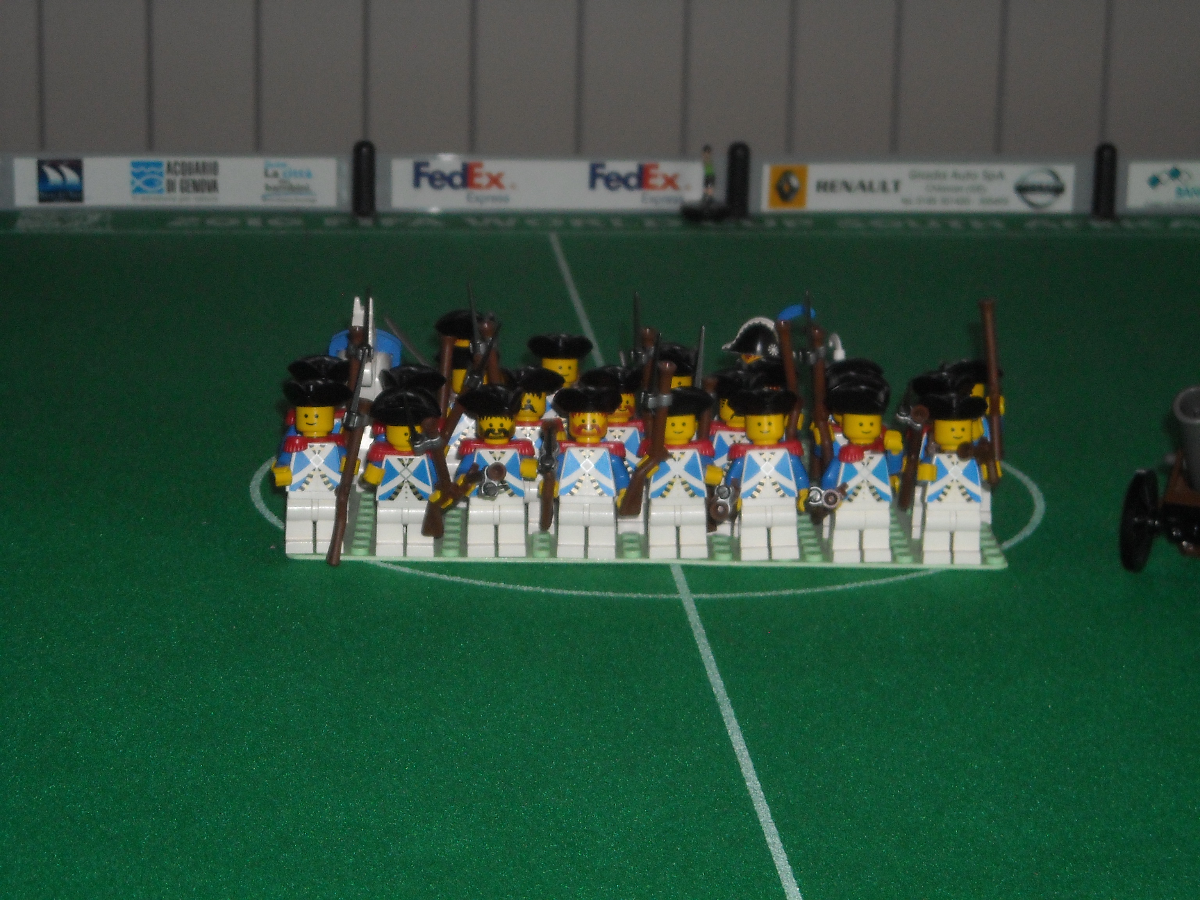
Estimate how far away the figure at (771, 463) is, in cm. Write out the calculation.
Opposite edges: (766, 388), (766, 560)
Actual span ≈ 4.5 cm
Span in the image = 560 - 388 = 172 px
Focal length ≈ 3640 px
Depth = focal length * actual span / span in the image = 3640 * 4.5 / 172 = 95.2 cm
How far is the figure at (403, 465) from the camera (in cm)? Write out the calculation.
Opposite edges: (403, 388), (395, 555)
Actual span ≈ 4.4 cm
Span in the image = sqrt((403 - 395)^2 + (555 - 388)^2) = 167 px
Depth = focal length * actual span / span in the image = 3640 * 4.4 / 167 = 95.9 cm
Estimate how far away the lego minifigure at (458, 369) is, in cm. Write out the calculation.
Opposite edges: (494, 317), (443, 414)
Actual span ≈ 3.1 cm
Span in the image = sqrt((494 - 443)^2 + (414 - 317)^2) = 110 px
Depth = focal length * actual span / span in the image = 3640 * 3.1 / 110 = 102.6 cm
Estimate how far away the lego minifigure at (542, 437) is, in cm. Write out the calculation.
Opposite edges: (541, 367), (541, 529)
Actual span ≈ 4.4 cm
Span in the image = 529 - 367 = 162 px
Depth = focal length * actual span / span in the image = 3640 * 4.4 / 162 = 98.9 cm
